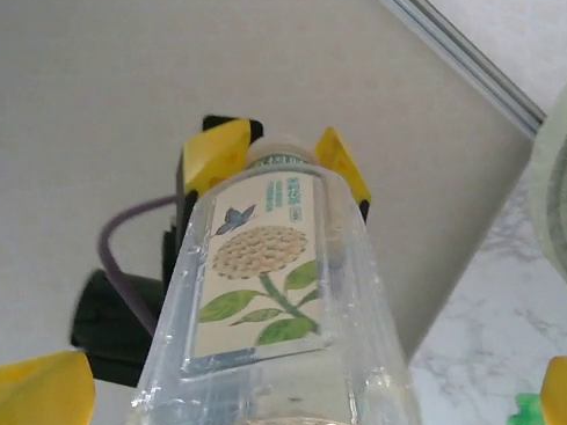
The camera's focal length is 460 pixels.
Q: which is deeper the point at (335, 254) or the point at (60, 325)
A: The point at (60, 325) is more distant.
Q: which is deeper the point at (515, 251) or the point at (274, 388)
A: The point at (515, 251) is more distant.
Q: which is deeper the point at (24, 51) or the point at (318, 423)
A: The point at (24, 51) is more distant.
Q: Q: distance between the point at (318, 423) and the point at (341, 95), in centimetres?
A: ~70.7 centimetres
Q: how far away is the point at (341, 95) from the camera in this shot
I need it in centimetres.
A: That's 74.6 centimetres.
